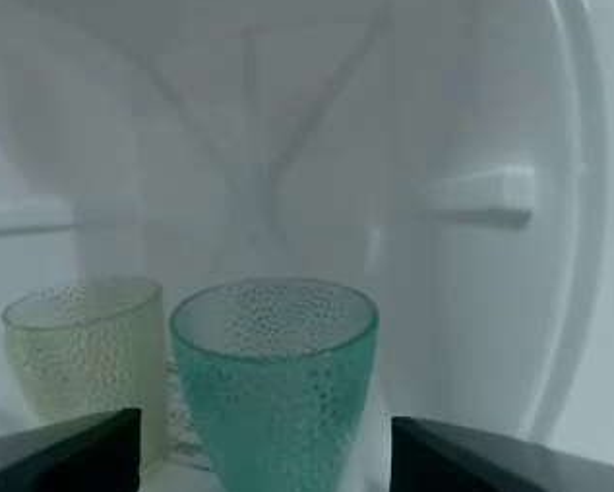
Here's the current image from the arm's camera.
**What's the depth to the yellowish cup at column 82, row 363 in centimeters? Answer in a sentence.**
That's 9.1 cm.

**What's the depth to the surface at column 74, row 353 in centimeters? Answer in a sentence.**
That's 8.9 cm.

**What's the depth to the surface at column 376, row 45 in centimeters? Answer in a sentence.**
That's 18.7 cm.

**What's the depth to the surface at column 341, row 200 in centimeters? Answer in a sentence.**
That's 20.4 cm.

